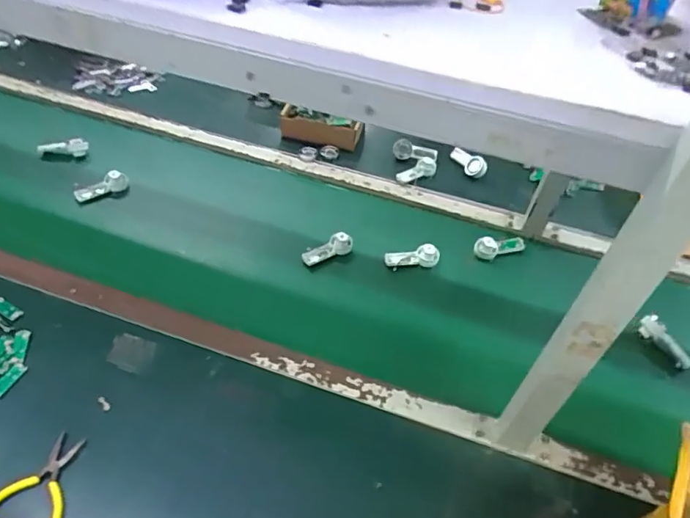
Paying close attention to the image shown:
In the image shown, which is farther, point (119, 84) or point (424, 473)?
point (119, 84)

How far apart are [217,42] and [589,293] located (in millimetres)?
399

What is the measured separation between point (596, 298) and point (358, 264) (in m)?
0.476

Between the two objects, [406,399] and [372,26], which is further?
[406,399]

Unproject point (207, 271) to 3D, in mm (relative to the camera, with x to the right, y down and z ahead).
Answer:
(-230, 21, 862)

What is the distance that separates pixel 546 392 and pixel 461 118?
1.039 ft

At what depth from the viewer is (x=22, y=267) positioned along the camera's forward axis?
2.614ft

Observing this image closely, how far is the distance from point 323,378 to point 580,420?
0.367 m

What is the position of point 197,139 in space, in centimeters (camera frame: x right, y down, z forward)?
(-30.2, -24.6, 105.9)

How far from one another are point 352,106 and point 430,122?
68mm

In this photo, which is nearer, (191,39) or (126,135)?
(191,39)

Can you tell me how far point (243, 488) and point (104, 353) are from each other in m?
0.275

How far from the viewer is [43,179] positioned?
37.75 inches

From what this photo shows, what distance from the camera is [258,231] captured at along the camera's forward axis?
3.044 feet

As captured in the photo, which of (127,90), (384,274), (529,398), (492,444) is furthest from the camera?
(127,90)

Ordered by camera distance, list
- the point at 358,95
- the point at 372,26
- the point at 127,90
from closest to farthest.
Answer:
1. the point at 358,95
2. the point at 372,26
3. the point at 127,90

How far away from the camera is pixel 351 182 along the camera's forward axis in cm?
103.2

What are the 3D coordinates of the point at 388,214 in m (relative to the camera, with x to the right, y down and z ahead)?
(0.084, -0.086, 1.005)

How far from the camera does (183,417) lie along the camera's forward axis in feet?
2.210

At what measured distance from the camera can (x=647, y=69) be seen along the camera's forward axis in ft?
1.436

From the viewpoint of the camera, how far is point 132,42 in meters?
0.473

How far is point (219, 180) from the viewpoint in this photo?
1011 mm

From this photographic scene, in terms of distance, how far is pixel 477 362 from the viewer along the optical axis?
2.549ft
